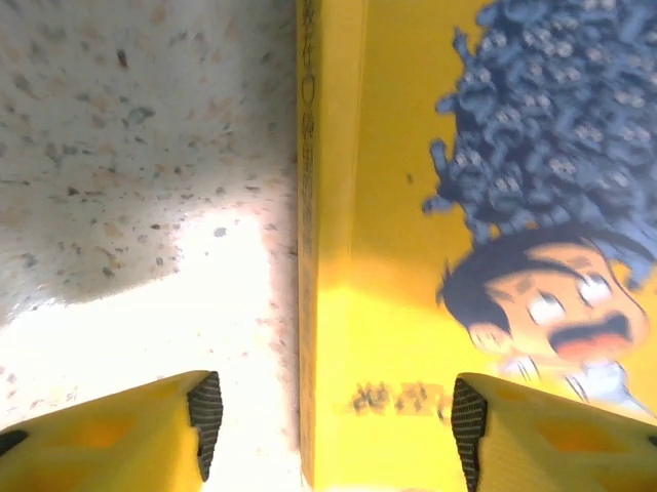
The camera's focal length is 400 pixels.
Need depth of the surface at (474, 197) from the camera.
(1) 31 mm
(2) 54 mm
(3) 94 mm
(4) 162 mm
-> (3)
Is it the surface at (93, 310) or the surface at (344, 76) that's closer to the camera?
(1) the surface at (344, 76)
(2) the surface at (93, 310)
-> (1)
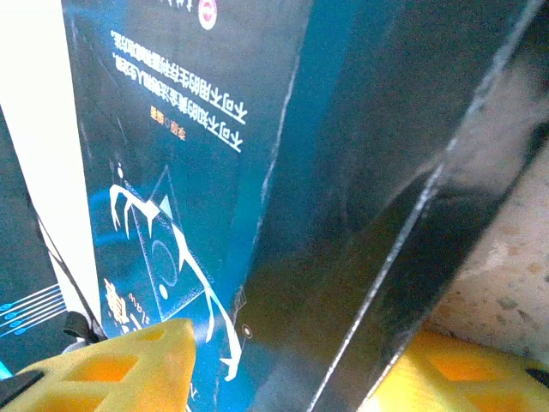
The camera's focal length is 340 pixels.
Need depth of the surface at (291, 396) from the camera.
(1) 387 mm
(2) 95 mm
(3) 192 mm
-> (2)
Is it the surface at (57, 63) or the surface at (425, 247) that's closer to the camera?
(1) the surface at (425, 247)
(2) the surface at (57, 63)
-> (1)
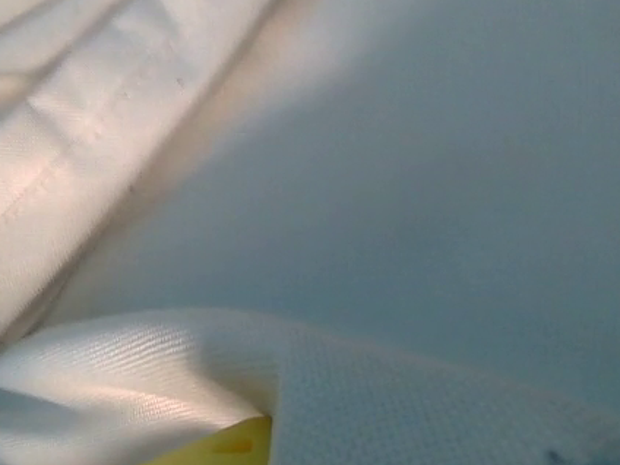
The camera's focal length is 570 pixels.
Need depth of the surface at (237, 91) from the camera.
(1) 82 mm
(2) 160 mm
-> (2)
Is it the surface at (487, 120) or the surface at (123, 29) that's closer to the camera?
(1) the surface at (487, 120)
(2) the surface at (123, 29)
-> (1)
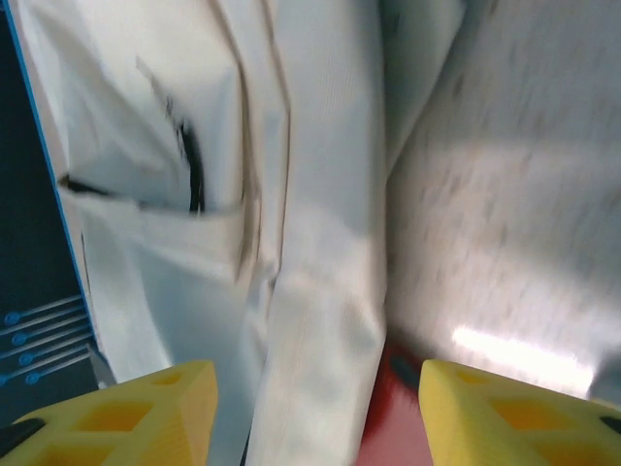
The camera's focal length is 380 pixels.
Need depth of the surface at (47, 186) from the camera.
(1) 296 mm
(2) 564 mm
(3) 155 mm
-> (2)
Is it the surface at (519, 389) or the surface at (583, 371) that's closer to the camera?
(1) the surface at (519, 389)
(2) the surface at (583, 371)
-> (1)
